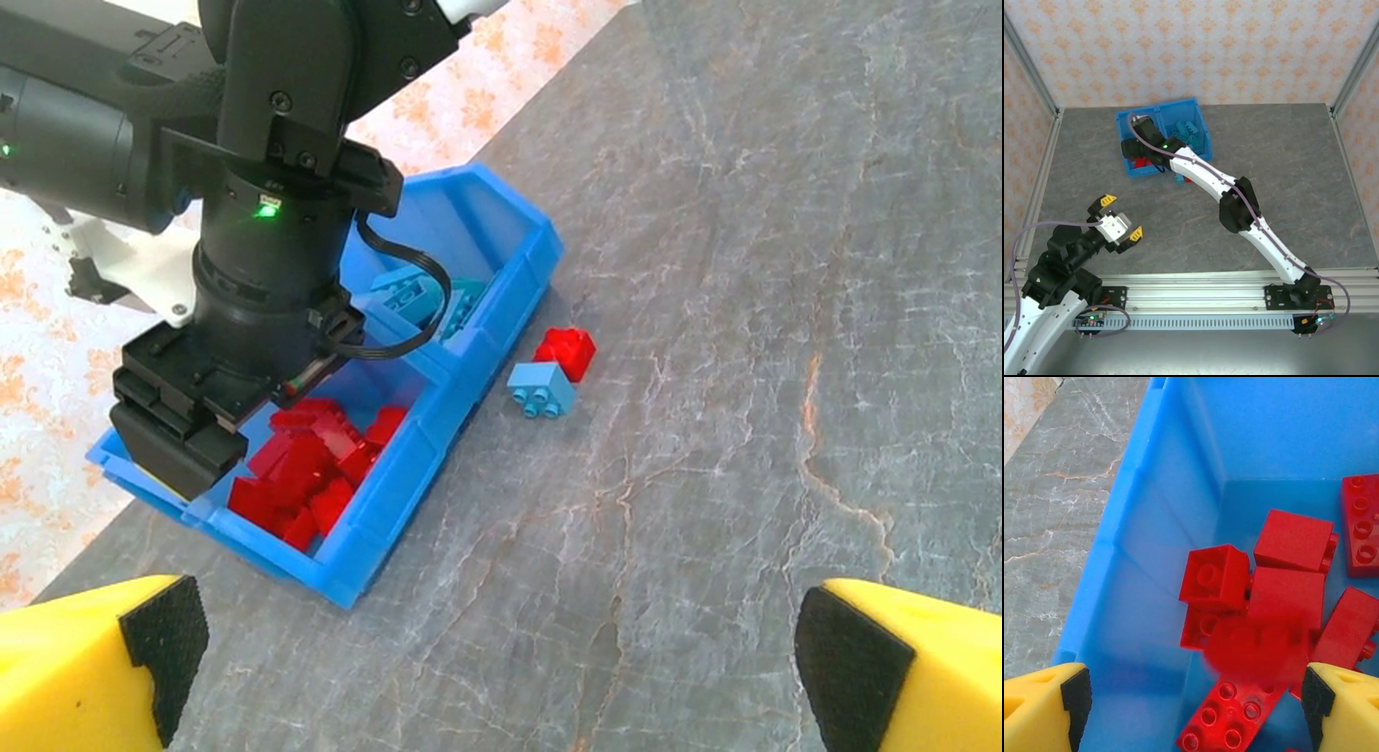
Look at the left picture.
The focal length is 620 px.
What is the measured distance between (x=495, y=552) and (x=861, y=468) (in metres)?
0.196

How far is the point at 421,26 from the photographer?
181 millimetres

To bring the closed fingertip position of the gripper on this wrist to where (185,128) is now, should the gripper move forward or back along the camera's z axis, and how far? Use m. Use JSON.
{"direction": "forward", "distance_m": 0.118}

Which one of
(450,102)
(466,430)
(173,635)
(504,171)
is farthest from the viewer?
(450,102)

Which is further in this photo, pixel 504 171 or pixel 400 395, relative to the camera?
pixel 504 171

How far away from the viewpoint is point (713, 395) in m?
0.358

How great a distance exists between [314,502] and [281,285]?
210 mm

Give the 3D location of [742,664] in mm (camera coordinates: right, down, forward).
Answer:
(106, 122, 260)

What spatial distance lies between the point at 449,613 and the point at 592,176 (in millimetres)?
427

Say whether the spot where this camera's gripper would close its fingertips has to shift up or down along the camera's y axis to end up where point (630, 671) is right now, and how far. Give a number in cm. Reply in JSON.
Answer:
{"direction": "down", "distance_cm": 10.0}

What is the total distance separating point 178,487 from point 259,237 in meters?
0.139

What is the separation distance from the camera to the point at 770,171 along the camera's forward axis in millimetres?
468

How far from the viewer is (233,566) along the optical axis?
46.7 centimetres

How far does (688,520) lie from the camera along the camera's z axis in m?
0.315

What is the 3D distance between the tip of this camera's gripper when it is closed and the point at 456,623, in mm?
269

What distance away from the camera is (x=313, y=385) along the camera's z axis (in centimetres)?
31.3

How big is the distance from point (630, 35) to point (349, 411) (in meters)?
0.612

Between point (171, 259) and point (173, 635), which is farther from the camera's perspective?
point (171, 259)

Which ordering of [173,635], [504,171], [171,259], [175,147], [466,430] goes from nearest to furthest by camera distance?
1. [173,635]
2. [175,147]
3. [171,259]
4. [466,430]
5. [504,171]

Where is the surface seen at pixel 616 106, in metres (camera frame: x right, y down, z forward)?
(0.133, -0.296, 0.667)

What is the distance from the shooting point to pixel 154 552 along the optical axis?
53.1 cm

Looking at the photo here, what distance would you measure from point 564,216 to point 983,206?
31.1 centimetres

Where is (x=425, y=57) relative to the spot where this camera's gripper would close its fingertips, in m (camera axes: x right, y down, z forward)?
(-0.022, -0.133, 0.094)

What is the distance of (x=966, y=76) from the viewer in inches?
16.97

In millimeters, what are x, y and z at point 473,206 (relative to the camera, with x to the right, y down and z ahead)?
(-16, -137, 491)

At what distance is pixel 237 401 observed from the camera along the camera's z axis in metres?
0.279

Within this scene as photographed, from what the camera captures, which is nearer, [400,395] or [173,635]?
[173,635]
